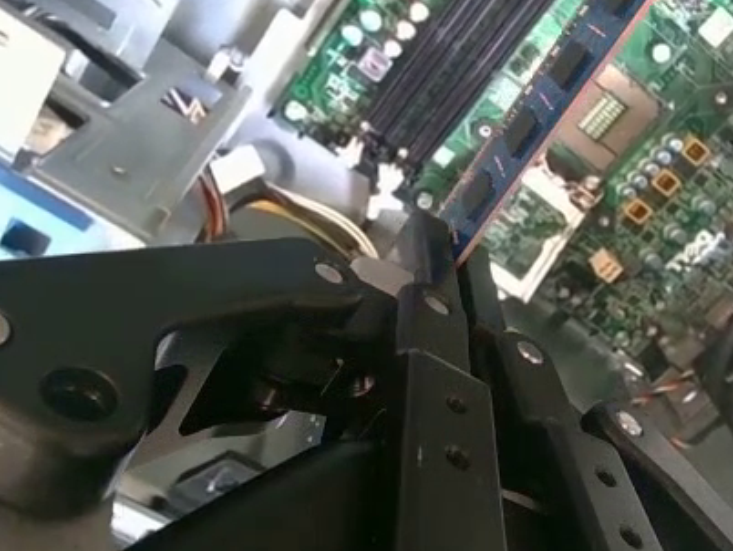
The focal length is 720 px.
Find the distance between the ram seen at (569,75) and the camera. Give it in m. 0.148 m
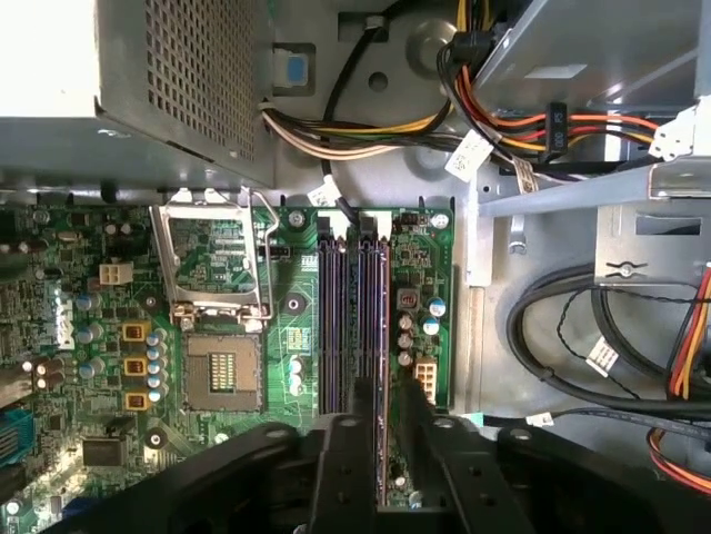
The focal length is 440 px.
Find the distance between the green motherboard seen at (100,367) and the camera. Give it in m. 0.229 m
